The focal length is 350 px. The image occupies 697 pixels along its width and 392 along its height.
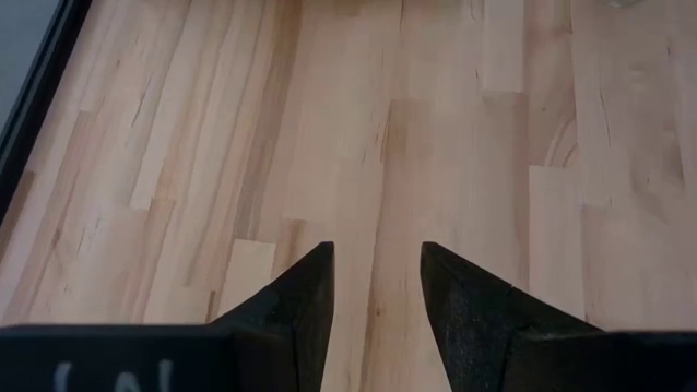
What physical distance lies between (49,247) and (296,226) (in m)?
0.253

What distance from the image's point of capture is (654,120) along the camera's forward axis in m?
0.342

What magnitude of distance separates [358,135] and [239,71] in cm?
15.7

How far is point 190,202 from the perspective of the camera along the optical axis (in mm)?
355

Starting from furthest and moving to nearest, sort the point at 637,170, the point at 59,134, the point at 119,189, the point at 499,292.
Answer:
the point at 59,134 → the point at 119,189 → the point at 637,170 → the point at 499,292

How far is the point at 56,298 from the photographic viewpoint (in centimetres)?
33.7

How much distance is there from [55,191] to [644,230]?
0.580 meters

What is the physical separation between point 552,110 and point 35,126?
553 mm

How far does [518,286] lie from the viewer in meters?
0.308

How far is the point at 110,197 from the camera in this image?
0.364 meters

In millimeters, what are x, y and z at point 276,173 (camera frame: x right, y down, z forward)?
(-72, -23, 357)

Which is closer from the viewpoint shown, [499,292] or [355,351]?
[499,292]

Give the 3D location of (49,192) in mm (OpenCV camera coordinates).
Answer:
(-316, -3, 372)

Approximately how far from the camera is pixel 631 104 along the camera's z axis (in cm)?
34.9

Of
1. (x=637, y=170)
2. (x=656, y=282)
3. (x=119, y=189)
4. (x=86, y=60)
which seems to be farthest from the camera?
(x=86, y=60)

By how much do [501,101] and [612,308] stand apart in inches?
8.46

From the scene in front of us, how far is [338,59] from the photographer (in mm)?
390

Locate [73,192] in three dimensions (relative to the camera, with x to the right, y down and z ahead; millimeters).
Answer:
(-289, -3, 369)

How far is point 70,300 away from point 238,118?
24.0cm

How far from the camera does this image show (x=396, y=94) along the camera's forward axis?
37.2 centimetres

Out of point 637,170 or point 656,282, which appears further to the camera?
point 637,170

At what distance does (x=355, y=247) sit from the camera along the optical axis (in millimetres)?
329

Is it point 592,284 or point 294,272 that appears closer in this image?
point 294,272
